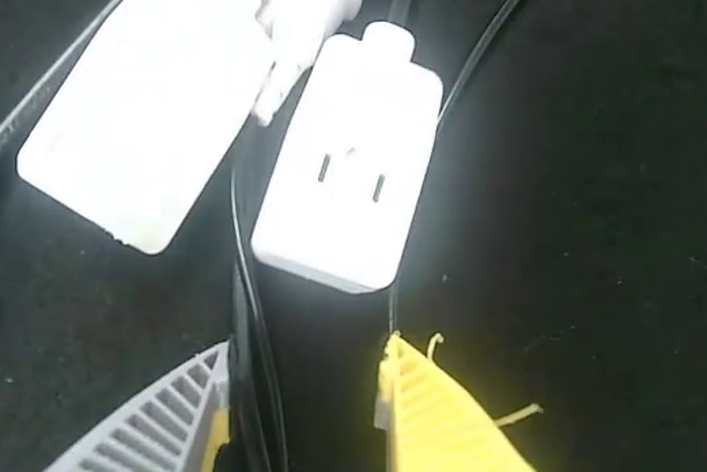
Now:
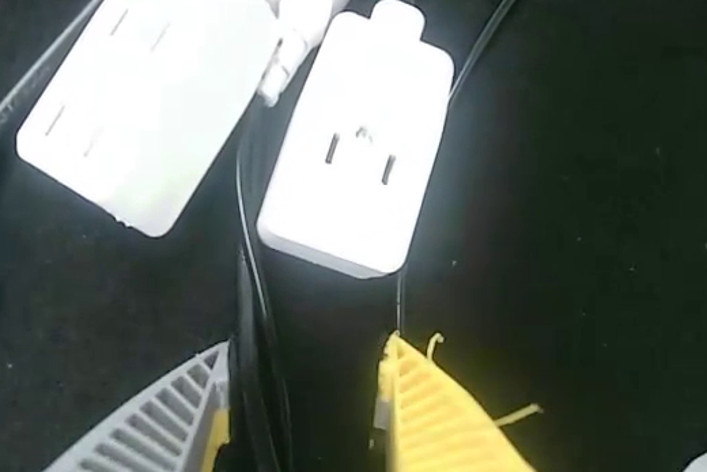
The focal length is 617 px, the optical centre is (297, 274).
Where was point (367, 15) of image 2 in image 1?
[359, 37]
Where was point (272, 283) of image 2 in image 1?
[266, 299]
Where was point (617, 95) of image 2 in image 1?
[604, 113]
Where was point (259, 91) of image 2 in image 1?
[252, 112]
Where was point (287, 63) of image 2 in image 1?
[280, 84]
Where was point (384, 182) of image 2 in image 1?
[374, 200]
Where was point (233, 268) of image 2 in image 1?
[228, 283]
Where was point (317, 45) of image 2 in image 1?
[309, 67]
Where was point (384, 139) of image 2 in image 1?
[374, 158]
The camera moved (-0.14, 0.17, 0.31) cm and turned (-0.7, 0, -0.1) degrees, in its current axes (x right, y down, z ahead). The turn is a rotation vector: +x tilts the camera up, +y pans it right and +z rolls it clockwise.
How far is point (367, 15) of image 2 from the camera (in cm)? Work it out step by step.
Match in image 1: (359, 37)
Lens distortion: small
With the camera's turn undone = (359, 37) rotated by (0.7, 0, 0.1) degrees = (360, 28)
Disparity in y = 28 - 15 = 13 px
Pixels from centre = 28 - 274 = -246 px
Depth = (focal length · move down - pixels from centre · move ahead) / disparity = (617 · 0.17 - (-246) · 0.31) / 13 = (104.89 - (-76.26)) / 13 = 181.15 / 13 = 13.9 cm
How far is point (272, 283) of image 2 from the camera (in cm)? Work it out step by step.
Match in image 1: (266, 299)
Lens distortion: small
With the camera's turn undone = (266, 299) rotated by (0.7, 0, 0.1) degrees = (266, 291)
Disparity in y = 291 - 283 = 8 px, too small to triangulate
Estimated depth ≈ 14.2 cm
